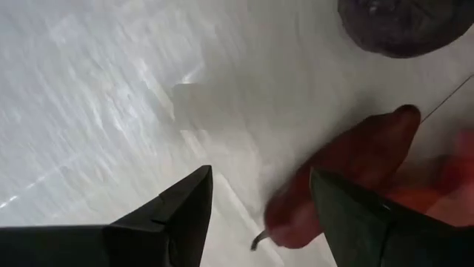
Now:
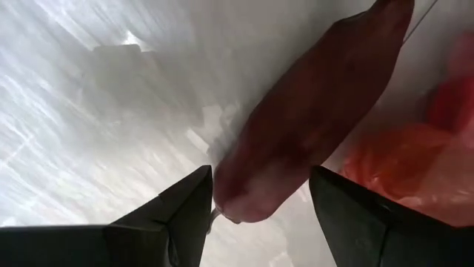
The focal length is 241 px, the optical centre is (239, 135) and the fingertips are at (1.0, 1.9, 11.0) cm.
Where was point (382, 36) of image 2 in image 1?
[397, 132]
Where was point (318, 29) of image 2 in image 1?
[360, 114]
